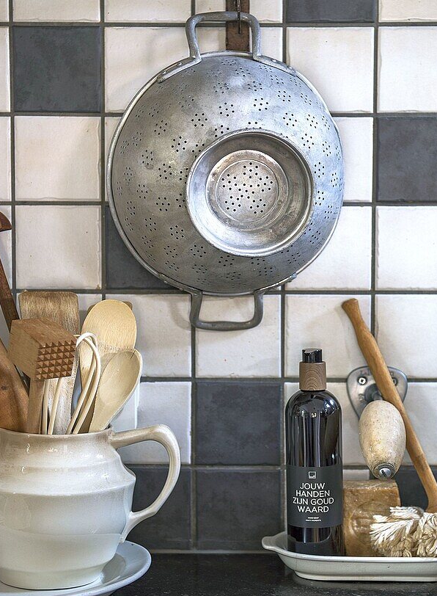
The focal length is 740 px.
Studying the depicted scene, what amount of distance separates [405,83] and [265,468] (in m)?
0.59

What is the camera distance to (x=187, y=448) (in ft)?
3.58

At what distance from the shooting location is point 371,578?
0.96 meters

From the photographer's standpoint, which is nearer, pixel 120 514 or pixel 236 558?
pixel 120 514

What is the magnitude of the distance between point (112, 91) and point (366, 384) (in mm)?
557

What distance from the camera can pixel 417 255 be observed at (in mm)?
1073

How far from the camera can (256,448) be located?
1.09 meters

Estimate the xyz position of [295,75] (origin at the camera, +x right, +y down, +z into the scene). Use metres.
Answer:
(0.11, -0.31, 1.03)

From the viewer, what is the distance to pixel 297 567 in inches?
38.4

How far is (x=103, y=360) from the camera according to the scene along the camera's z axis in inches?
39.5

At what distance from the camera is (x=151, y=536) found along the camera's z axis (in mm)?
1091

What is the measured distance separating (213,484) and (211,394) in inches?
5.2

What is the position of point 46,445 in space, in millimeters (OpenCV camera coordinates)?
(-197, 169, 864)

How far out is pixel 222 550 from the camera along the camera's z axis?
1.09 meters

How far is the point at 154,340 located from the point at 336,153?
37 cm

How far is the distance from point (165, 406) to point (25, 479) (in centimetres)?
28

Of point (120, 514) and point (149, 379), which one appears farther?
point (149, 379)

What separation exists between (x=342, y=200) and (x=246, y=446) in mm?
379

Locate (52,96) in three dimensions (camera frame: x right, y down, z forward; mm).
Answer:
(-238, -289, 1063)

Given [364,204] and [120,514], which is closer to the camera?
[120,514]

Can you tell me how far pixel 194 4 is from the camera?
1046mm
